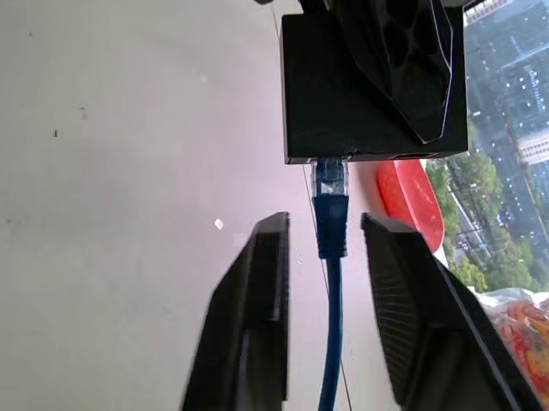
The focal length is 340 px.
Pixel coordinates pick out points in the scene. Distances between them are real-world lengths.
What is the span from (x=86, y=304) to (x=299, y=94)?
0.140 m

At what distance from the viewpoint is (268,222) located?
0.294ft

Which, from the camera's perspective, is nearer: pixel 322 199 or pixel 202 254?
pixel 322 199

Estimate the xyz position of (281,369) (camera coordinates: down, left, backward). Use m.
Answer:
(0.032, -0.002, -0.066)

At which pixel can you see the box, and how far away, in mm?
[344,94], 95 mm

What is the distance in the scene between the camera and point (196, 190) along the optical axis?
0.237 meters

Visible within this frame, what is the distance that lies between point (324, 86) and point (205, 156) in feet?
0.572

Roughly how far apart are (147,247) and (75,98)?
0.314ft

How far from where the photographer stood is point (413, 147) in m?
0.096

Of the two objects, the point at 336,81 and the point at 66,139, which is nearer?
the point at 336,81

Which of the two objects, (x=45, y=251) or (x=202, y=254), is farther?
(x=202, y=254)

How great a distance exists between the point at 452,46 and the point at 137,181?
17.3 centimetres

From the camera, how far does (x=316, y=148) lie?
0.314 feet

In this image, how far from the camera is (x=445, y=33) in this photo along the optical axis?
3.64 inches

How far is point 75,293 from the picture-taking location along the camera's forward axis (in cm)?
15.9

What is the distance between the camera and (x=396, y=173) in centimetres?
44.8

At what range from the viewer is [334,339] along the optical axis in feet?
0.334

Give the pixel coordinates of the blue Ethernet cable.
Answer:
(330, 282)

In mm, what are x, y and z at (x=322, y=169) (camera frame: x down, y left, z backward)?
(-10, -15, -96)
